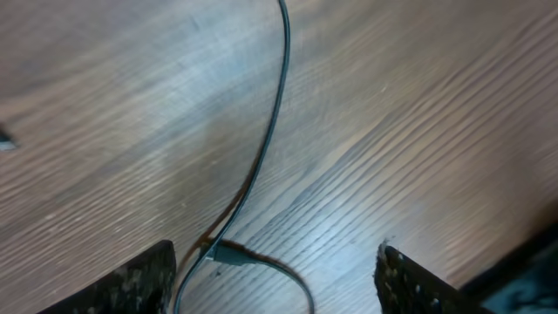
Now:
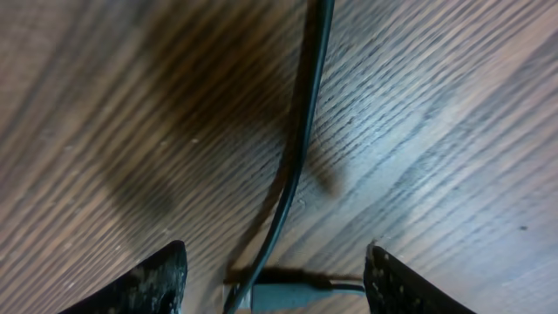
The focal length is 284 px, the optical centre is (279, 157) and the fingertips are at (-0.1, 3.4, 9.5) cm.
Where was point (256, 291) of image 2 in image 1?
[217, 252]
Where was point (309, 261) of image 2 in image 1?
[248, 240]
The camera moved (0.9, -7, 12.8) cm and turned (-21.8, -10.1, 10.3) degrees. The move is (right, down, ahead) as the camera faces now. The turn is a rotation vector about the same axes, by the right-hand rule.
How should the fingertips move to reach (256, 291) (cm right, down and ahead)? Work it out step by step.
In image 1: (217, 252)
Lens distortion: small
Corrected for the turn = (217, 252) rotated by (21.8, 10.1, -10.3) degrees = (277, 145)
Shift in y = 145 - 291 = -146 px
Pixels from centre = 145 - 157 = -12 px
Depth = (focal length * move down - pixels from centre * move ahead) / shift = (284 * (-7) - (-12) * 12.8) / (-146) = (-1988 - (-153.6)) / (-146) = -1834.4 / (-146) = 12.6 cm
Right of the camera = (x - centre x) * depth / focal length = (256 - 279) * 12.6 / 284 = -1.0 cm
Down from the camera = (y - centre y) * depth / focal length = (291 - 157) * 12.6 / 284 = 5.9 cm
Offset = (right, down, depth) - fingertips = (-1.0, 5.9, 12.6) - (-0.1, 3.4, 9.5) = (-0.9, 2.5, 3.1) cm
Between the fingers? no
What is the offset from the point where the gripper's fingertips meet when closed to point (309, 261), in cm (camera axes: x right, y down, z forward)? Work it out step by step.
In image 1: (248, 240)
Lens distortion: small
Corrected for the turn = (248, 240) rotated by (21.8, 10.1, -10.3) degrees = (304, 129)
Shift in y = 129 - 261 = -132 px
Pixels from centre = 129 - 157 = -28 px
Depth = (focal length * move down - pixels from centre * move ahead) / shift = (284 * (-7) - (-28) * 12.8) / (-132) = (-1988 - (-358.4)) / (-132) = -1629.6 / (-132) = 12.3 cm
Right of the camera = (x - centre x) * depth / focal length = (309 - 279) * 12.3 / 284 = 1.3 cm
Down from the camera = (y - centre y) * depth / focal length = (261 - 157) * 12.3 / 284 = 4.5 cm
Offset = (right, down, depth) - fingertips = (1.3, 4.5, 12.3) - (-0.1, 3.4, 9.5) = (1.4, 1.1, 2.8) cm
Between the fingers? no
